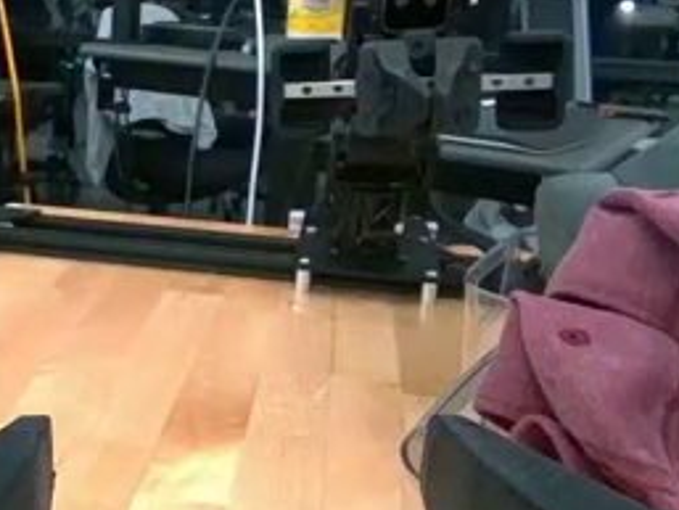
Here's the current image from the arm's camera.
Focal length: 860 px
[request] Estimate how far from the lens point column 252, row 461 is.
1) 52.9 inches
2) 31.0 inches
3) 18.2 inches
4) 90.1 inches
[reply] 3
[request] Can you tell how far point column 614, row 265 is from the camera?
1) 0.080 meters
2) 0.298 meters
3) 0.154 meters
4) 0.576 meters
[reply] 2
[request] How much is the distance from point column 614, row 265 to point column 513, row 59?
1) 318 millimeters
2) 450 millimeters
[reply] 1
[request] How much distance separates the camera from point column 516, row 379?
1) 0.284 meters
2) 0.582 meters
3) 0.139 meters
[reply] 1
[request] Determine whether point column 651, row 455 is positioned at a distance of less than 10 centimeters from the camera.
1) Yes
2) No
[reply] 2
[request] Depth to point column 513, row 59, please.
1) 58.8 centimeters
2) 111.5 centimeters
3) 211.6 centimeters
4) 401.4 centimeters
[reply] 1
